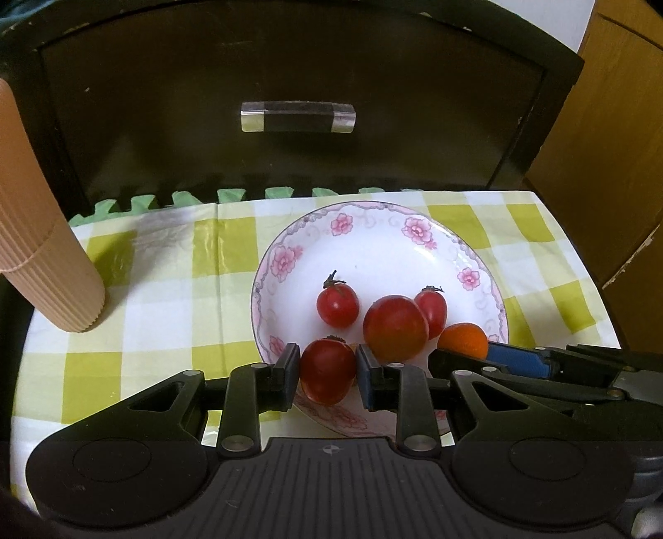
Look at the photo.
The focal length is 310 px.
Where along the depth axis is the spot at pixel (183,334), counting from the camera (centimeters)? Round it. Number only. 20
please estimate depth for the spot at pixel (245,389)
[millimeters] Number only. 86
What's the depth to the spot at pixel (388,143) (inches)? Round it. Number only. 10
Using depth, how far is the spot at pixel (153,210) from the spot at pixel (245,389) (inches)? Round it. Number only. 9
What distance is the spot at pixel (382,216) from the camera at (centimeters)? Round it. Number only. 25
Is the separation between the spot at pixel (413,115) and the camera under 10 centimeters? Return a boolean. False
